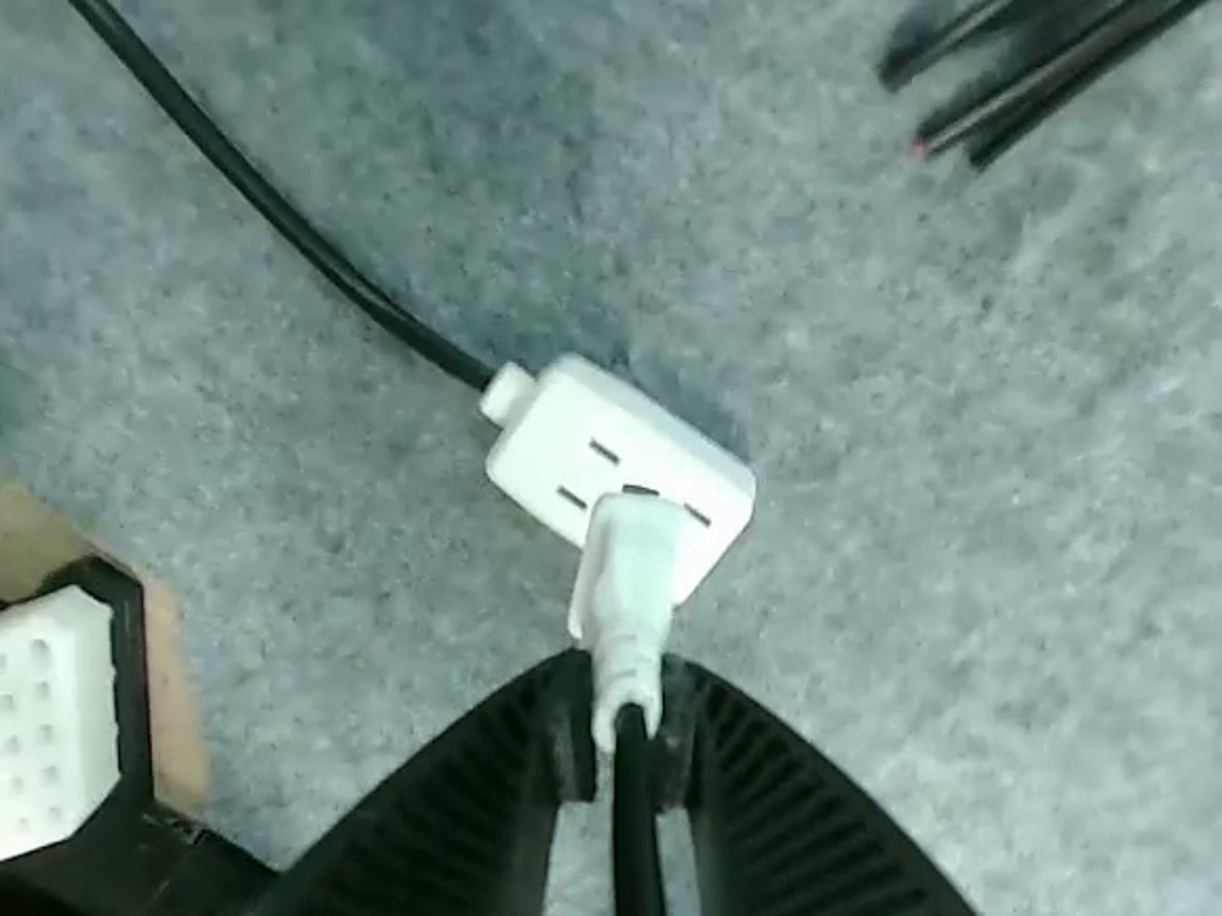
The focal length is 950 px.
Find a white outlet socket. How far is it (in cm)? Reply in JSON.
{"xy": [617, 471], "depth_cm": 18.4}
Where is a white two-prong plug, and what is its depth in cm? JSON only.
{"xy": [629, 566], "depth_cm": 13.3}
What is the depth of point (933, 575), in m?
0.21
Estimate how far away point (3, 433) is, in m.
0.20
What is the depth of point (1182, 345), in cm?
19.4
